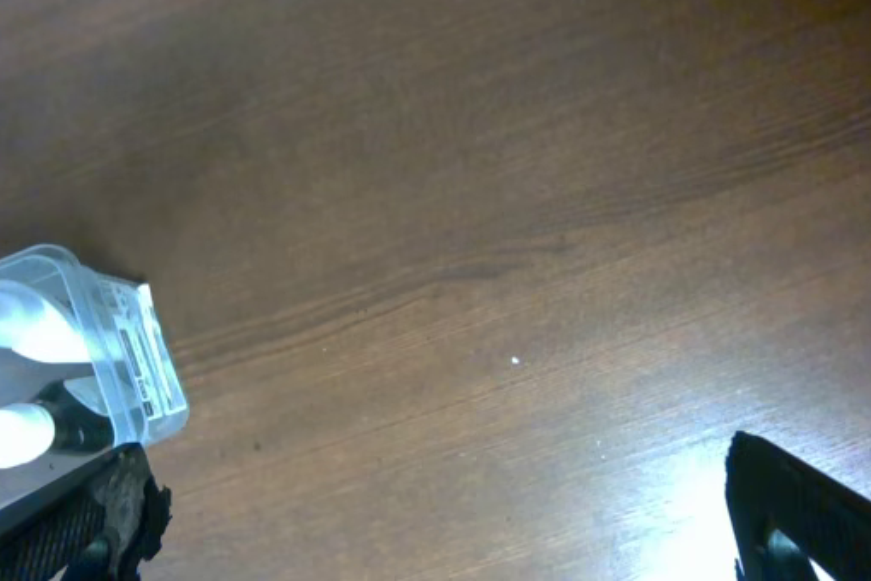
**Question:** the depth at the white cap (cm)? A rough figure will do. Return JSON.
**Answer:** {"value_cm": 28}

**Question:** The white cap — left of the gripper or not? Return JSON.
**Answer:** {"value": true}

**Question:** Estimate how far the container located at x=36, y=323 sits to the left or right of the gripper tips. (in cm) A rough figure will do. Return JSON. Use signs: + is right.
**Answer:** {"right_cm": -22}

**Question:** How far ahead of your fingertips is the container, counting only the way the gripper faces (cm)? A rough figure will do. Return JSON.
**Answer:** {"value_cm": 20}

